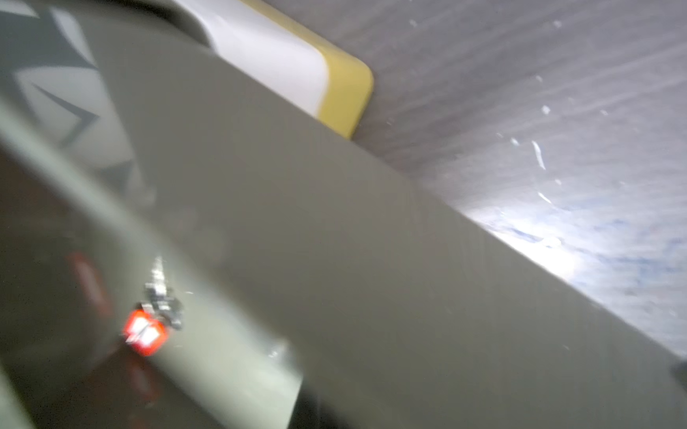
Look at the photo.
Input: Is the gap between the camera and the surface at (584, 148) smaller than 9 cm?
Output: No.
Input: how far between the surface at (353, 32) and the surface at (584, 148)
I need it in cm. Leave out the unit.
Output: 16.4
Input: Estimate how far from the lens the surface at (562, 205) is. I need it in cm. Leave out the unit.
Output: 17.4
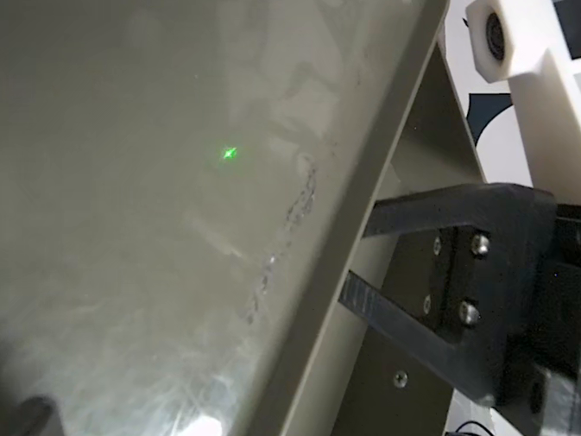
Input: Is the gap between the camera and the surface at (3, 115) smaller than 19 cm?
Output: Yes.
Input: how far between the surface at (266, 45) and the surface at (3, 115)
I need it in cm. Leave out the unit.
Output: 6.2
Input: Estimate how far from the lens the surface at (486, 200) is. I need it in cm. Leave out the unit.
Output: 18.1
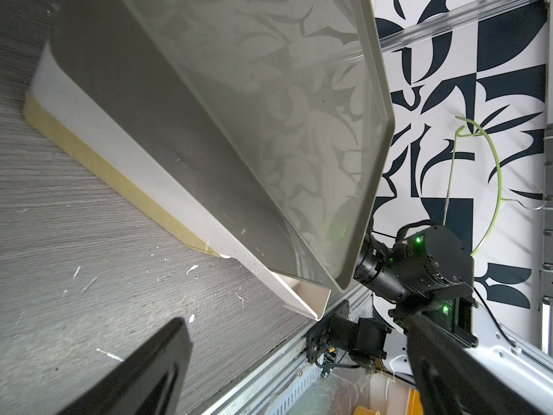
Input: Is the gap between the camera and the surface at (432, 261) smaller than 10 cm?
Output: No.
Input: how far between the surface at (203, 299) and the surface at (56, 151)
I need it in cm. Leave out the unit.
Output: 21.9
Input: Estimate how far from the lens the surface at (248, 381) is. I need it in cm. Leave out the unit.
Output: 39.8
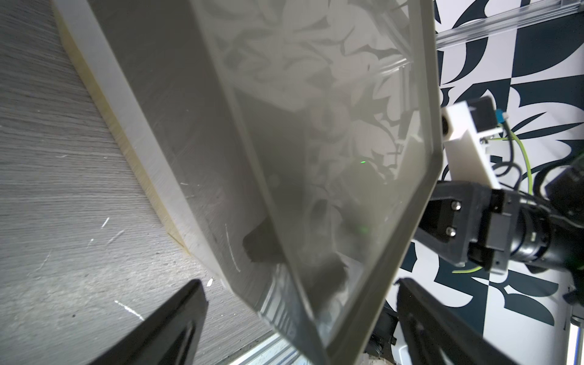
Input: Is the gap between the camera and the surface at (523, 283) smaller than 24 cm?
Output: No.
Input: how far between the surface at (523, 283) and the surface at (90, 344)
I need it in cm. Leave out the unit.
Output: 87.2
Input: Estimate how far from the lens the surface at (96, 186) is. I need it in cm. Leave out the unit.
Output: 18.5
